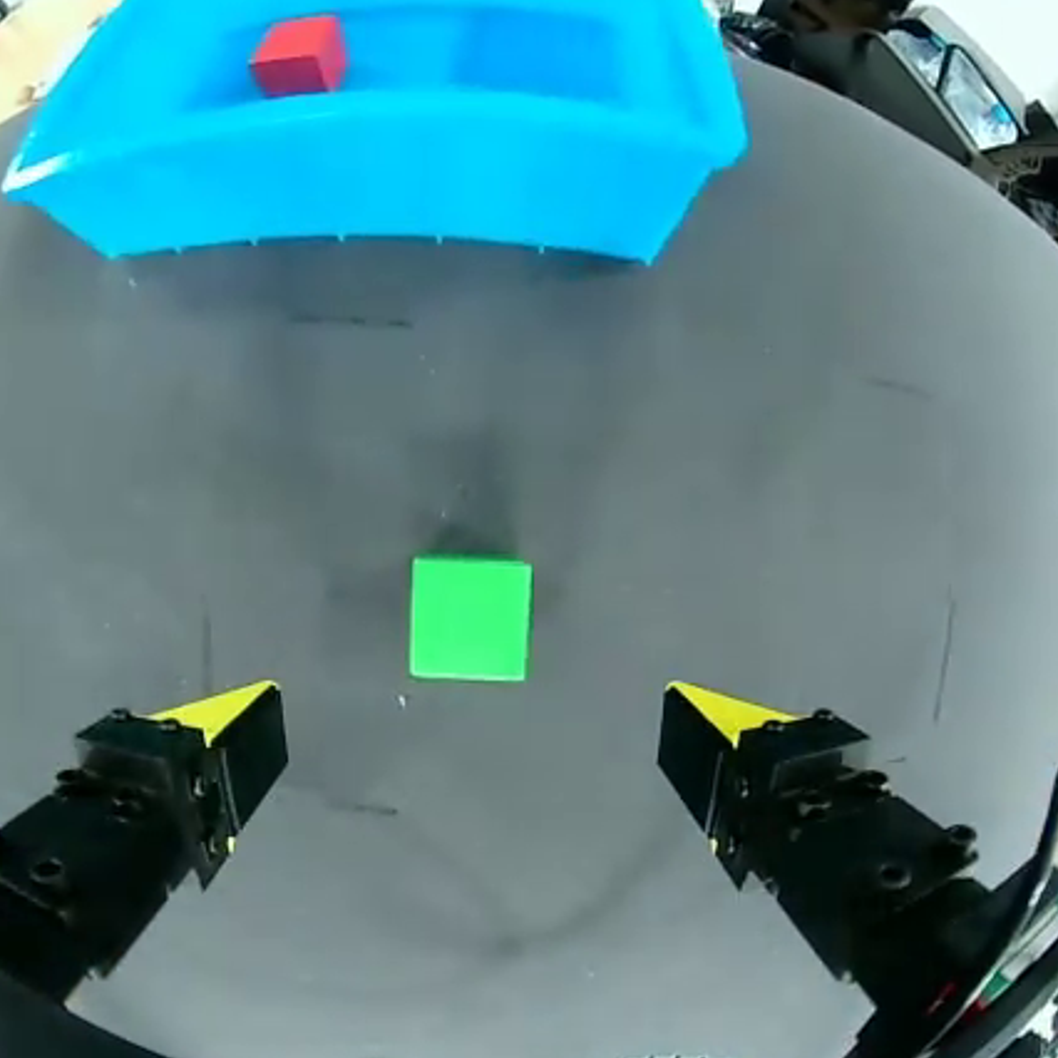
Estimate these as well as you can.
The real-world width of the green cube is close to 1.1 inches.
